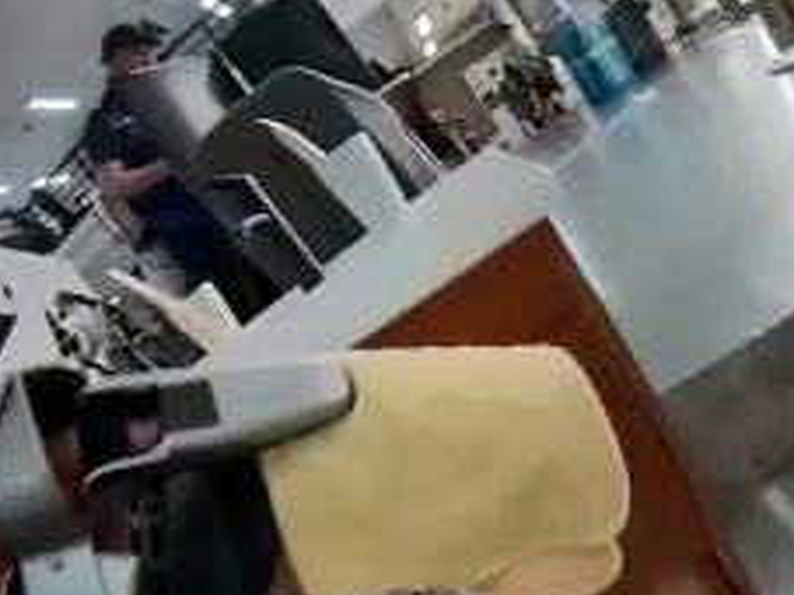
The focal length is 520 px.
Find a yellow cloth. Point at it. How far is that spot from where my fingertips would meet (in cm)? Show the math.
Where the fingertips would meet: at (389, 580), depth ≈ 10.7 cm
Yellow cloth: at (473, 467), depth ≈ 21.2 cm
Ahead = object depth - fingertip depth = 21.2 - 10.7 = 10.5 cm
Right of the fingertips ≈ 2.8 cm
Down from the fingertips ≈ 0.2 cm
Total distance = √(ahead² + right² + down²) = √(10.5² + 2.8² + 0.2²) = 10.9 cm
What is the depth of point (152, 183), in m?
1.758
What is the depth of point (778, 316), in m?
0.782
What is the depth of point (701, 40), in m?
3.992
